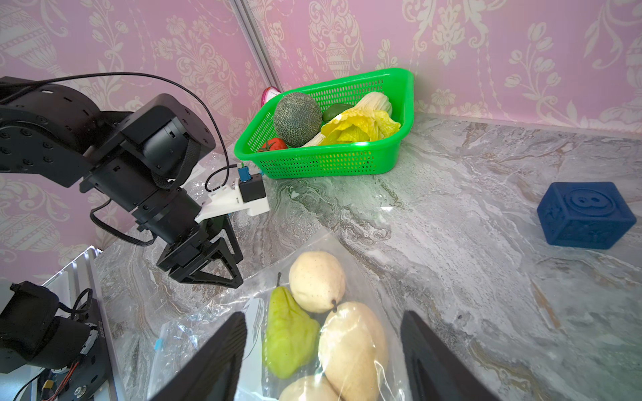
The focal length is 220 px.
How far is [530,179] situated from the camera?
34.7 centimetres

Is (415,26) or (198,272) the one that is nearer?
(198,272)

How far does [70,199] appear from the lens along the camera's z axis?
554mm

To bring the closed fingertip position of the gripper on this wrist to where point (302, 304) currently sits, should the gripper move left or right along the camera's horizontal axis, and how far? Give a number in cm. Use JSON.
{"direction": "left", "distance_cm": 2.3}

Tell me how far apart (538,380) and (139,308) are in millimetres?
586

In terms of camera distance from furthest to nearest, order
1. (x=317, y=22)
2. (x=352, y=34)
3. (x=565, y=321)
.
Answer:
(x=317, y=22), (x=352, y=34), (x=565, y=321)

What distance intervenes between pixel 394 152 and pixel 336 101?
0.848 feet

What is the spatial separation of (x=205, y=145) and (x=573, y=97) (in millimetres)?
574

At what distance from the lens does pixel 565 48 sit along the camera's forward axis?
34.4 cm

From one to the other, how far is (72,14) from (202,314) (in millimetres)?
648

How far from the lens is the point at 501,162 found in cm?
38.3

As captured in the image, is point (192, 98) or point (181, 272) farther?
point (192, 98)

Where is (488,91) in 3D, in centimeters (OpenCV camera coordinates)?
(33.1, -19.5, 44.6)

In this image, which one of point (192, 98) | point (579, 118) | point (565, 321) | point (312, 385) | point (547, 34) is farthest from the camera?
point (192, 98)

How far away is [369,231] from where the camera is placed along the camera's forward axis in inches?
14.82

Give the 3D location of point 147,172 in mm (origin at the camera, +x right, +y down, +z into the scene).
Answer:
(-199, -26, 257)

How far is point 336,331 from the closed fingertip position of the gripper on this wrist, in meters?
0.15

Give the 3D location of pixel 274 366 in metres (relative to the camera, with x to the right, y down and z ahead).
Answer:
(-0.050, 0.169, 0.240)

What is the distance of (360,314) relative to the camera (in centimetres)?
23.9

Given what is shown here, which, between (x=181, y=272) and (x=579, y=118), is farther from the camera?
(x=579, y=118)

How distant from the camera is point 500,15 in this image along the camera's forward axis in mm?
365

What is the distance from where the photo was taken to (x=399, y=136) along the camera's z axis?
14.02 inches

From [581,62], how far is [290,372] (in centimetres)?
57.5

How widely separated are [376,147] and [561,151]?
0.976 ft

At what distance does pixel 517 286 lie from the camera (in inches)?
10.51

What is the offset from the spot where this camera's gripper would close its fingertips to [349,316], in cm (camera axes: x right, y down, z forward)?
(2.9, 6.7, 14.1)

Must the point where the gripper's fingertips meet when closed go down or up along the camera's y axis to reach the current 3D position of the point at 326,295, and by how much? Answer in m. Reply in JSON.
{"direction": "down", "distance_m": 0.055}
